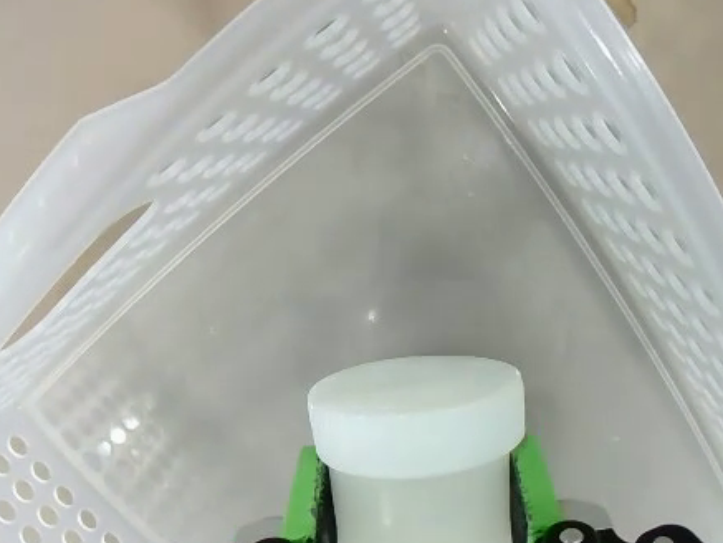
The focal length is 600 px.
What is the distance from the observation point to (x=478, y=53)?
0.135 m

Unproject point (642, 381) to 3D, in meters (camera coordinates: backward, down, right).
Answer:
(-0.165, 0.032, 0.085)

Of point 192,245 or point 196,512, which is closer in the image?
point 192,245

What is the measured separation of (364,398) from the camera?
12.3 cm

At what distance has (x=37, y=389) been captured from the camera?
181mm

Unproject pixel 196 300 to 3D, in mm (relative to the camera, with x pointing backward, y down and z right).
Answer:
(-169, 8, -48)

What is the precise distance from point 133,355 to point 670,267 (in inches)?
5.93

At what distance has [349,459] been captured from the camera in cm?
12.0

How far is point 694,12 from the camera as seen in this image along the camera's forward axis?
13.4 centimetres

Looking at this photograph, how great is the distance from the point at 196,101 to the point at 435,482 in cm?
8.5

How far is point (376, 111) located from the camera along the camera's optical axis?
0.150 metres

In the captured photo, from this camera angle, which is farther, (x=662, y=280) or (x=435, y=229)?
(x=435, y=229)

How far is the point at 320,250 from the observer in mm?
162

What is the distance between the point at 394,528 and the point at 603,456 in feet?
0.290

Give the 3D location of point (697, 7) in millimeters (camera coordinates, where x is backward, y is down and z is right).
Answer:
(-134, -73, 89)

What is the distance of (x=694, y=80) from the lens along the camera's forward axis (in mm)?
139

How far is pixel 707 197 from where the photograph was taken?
79 mm

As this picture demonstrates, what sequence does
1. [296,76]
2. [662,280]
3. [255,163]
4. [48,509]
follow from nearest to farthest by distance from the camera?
[296,76]
[662,280]
[255,163]
[48,509]

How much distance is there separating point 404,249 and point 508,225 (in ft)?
0.093

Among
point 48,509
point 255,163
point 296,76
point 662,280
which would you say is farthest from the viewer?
point 48,509

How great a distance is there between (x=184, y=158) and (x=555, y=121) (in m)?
0.073

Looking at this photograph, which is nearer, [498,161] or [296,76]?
[296,76]
